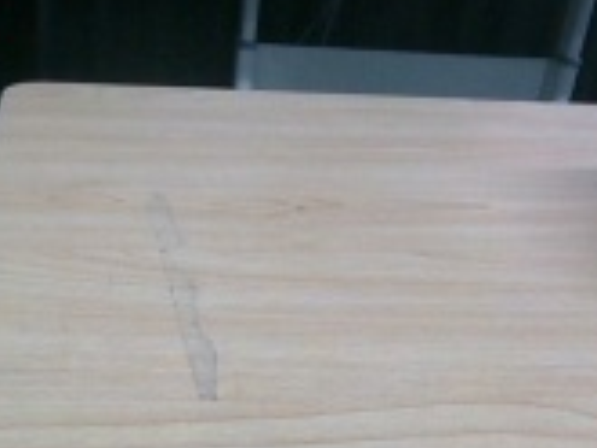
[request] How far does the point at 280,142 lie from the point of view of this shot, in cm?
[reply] 45.4cm from the camera.
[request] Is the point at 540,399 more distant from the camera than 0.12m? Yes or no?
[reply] Yes
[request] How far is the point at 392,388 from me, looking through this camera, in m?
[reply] About 0.263m.
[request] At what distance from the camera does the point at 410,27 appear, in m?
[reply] Roughly 1.510m.
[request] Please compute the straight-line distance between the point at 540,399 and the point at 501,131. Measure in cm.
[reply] My estimate is 27.8cm.
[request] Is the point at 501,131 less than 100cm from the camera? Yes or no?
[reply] Yes
